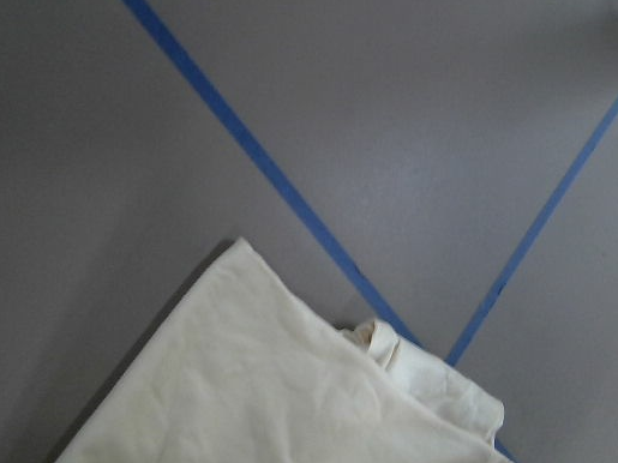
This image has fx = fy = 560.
Depth reading at the spot at (x=259, y=174) (millimeters)? Just the number.
=> 315
Which is the closer of the two, the spot at (x=30, y=383) or the spot at (x=477, y=19)?
=> spot at (x=30, y=383)
Range to the spot at (x=529, y=234) (millimeters)? Just the number.
=> 426
Depth of the spot at (x=82, y=414) from the viewer (millimeters)? Just the number.
=> 266
camera to the spot at (x=504, y=142) distance pls
Report lengths in millimeters. Just the number.
=> 415
If I drew a straight line from the spot at (x=82, y=414) to the spot at (x=259, y=174), how long would it be (millimeters)? Just the number.
=> 152
